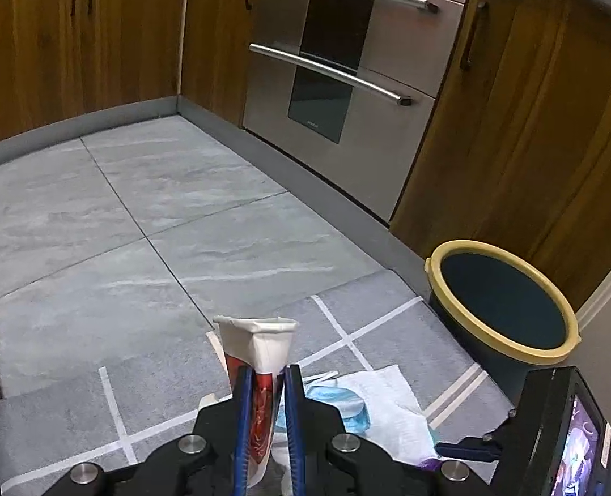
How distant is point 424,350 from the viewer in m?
0.379

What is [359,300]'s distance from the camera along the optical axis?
1.366 feet

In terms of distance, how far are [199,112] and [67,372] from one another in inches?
42.71

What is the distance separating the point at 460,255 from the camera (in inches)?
20.99

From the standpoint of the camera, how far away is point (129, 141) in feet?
3.698

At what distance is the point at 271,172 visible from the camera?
1.061 metres

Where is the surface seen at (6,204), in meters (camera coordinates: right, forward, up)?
(-0.873, 0.751, 0.168)

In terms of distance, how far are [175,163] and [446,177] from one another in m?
0.806

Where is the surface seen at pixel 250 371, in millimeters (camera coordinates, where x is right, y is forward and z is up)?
(-17, 105, -39)

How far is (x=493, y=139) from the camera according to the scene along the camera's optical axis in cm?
54.3

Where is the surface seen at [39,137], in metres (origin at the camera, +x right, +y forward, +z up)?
(-0.960, 0.978, 0.457)

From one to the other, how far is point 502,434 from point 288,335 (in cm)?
20.3

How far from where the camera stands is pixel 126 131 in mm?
1195

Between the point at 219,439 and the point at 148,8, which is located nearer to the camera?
the point at 219,439

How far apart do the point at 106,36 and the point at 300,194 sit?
0.924 meters

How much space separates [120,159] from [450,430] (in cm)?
115.6

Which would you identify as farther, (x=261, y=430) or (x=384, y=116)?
(x=384, y=116)

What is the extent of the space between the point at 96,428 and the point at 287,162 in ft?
2.837

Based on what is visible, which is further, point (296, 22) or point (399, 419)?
point (296, 22)

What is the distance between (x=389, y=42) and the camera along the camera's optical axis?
0.619 metres

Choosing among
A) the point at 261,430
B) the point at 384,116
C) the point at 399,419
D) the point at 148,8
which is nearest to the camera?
the point at 261,430

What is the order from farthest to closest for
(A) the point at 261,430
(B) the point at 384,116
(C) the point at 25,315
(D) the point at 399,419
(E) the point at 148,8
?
(E) the point at 148,8 > (B) the point at 384,116 > (C) the point at 25,315 > (D) the point at 399,419 > (A) the point at 261,430

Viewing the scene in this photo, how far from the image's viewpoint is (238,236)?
0.826 metres
